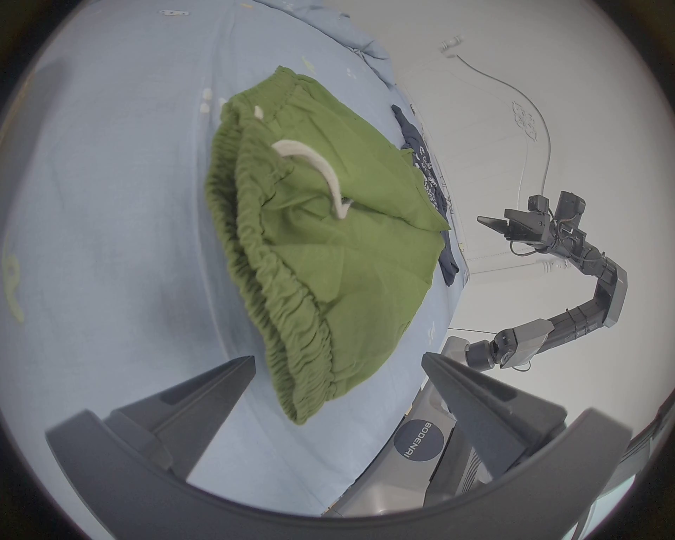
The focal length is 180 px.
Q1. Find the distance between the spot at (310, 210) and the camera. I need it in centimeters. Round it. Digits only.
A1. 13

Q2. How far does the spot at (406, 364) lie from the point of view of this shot? I need it in centimeters. Round it. Digits only.
A2. 25

Q3. what is distance of the spot at (252, 368) to the camera
I need it in centimeters. Round it. Digits only.
A3. 9

Q4. Between the spot at (463, 214) and the spot at (364, 216), what's the distance? I need it in centimeters. Round it. Digits only.
A4. 87

Q5. Depth comparison between the spot at (463, 214) and the spot at (364, 216): which is farther?
A5. spot at (463, 214)

Q6. The spot at (326, 149) or the spot at (195, 328), which one's closer?
A6. spot at (195, 328)

Q7. Now find how far the spot at (195, 328) is from the spot at (326, 149). I need it in centimeters. Round it. Digits only.
A7. 16

